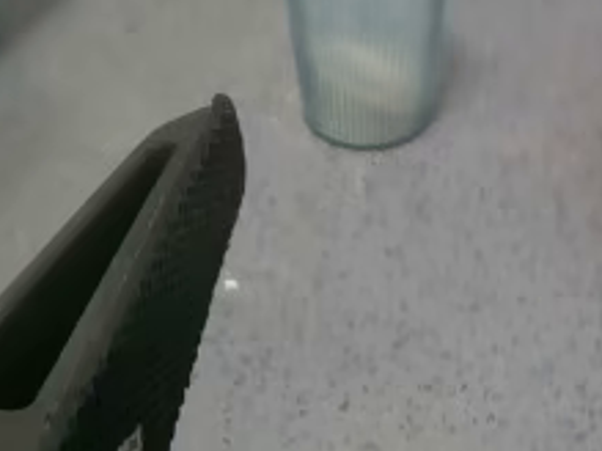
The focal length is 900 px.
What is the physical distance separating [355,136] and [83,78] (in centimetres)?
17.0

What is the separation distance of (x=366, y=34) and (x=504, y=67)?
5.63 inches

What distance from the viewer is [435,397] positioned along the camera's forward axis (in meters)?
0.357

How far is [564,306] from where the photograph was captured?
38.8 centimetres

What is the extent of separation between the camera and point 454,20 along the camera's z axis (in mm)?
580

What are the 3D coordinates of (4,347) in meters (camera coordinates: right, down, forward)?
(-0.025, 0.011, 0.087)

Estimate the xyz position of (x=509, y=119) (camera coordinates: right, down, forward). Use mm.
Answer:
(118, -60, 494)

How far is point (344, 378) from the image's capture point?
368mm

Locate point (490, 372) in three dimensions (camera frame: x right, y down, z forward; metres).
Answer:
(0.078, 0.061, 0.364)

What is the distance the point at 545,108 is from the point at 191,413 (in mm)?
268

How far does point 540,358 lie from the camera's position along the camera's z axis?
36.6cm

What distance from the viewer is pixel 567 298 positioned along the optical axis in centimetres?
39.0

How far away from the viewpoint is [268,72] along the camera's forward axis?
21.35 inches

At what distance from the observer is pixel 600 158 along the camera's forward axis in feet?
1.523

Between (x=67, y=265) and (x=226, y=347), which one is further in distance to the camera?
(x=226, y=347)

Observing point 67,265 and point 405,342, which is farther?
point 405,342

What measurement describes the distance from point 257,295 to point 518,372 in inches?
4.71

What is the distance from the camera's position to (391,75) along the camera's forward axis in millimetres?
449
